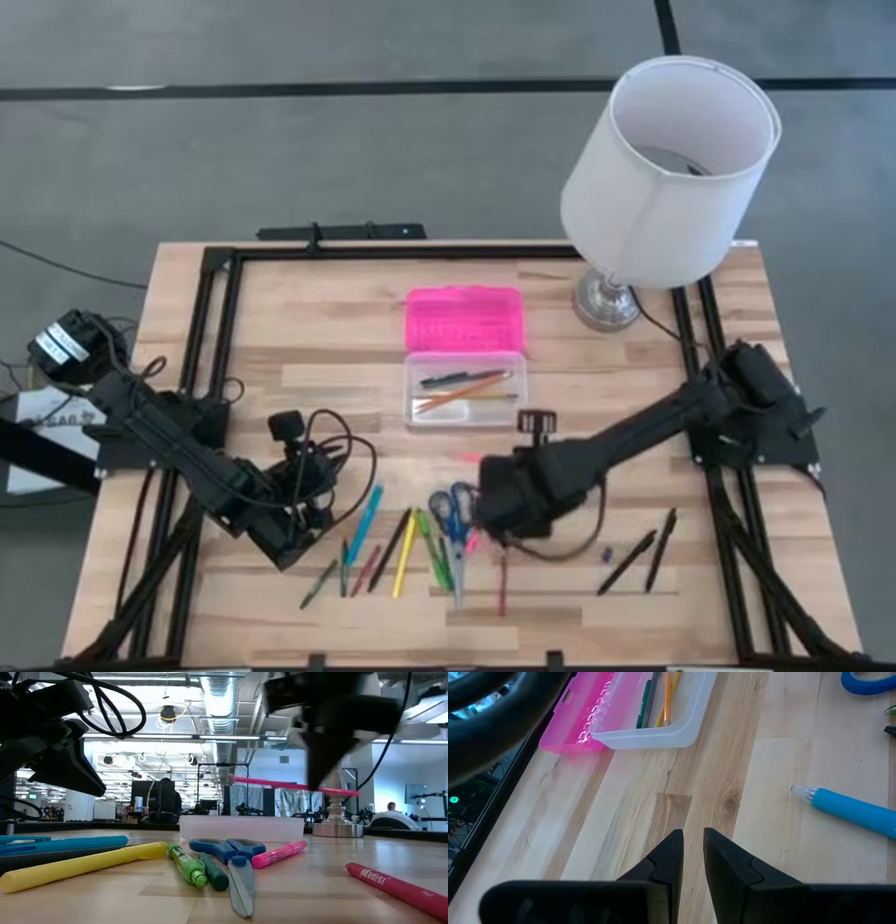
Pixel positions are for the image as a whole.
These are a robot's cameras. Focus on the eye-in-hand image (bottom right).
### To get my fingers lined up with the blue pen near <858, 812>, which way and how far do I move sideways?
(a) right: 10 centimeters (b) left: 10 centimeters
a

